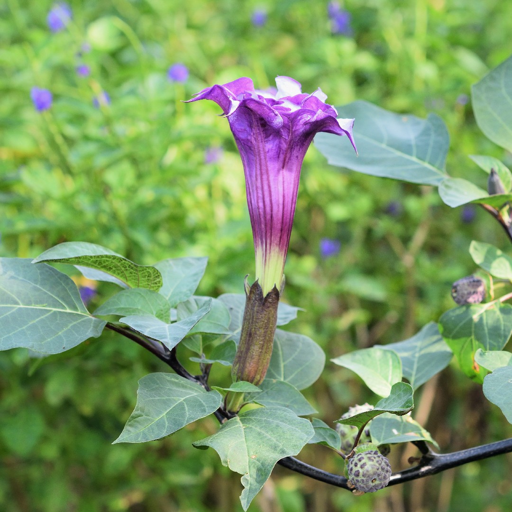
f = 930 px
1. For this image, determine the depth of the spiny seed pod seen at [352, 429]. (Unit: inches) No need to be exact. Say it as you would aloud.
twenty inches
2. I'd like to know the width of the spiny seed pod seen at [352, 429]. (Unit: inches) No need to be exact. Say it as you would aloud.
one inch
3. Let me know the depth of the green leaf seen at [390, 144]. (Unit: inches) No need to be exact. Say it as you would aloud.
twenty-four inches
